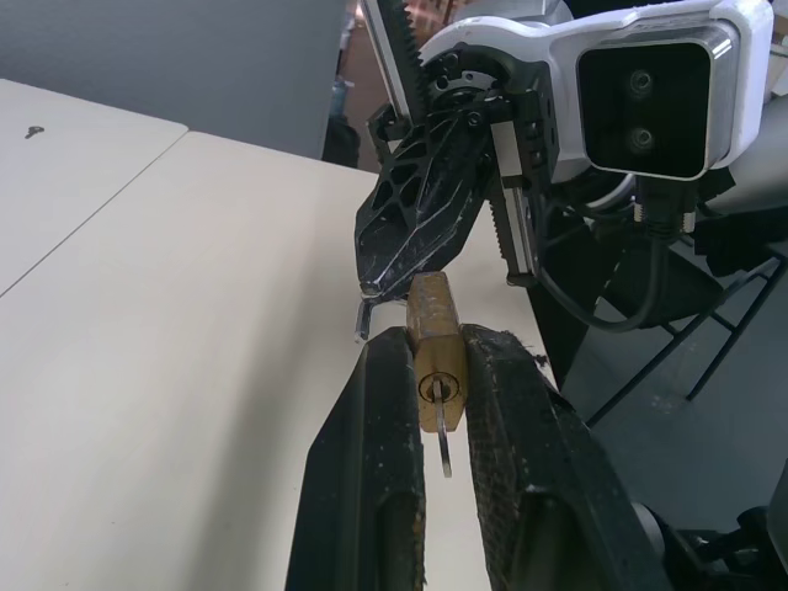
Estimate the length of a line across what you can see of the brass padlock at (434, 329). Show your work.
True size ≈ 3.5 cm
Edges: (427, 274), (448, 430)
Size in the image = √((448 - 427)² + (430 - 274)²) = 157 px
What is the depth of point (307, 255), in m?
0.406
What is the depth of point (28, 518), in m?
0.205
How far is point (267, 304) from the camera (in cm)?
34.6
